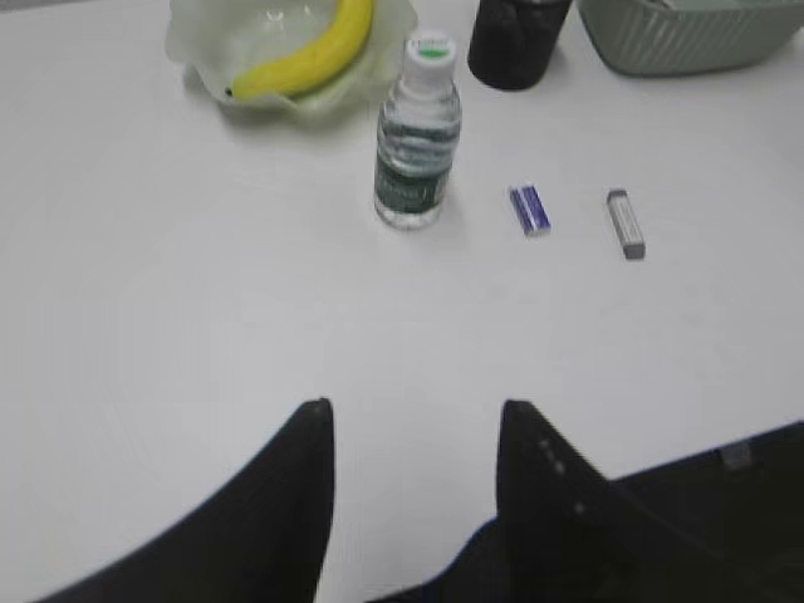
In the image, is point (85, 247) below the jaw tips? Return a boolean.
false

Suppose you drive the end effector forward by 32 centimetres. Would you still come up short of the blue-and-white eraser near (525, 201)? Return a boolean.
true

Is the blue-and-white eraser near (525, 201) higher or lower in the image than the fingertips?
higher

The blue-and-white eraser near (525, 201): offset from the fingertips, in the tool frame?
9.9 centimetres to the right, then 5.3 centimetres down, then 40.5 centimetres forward

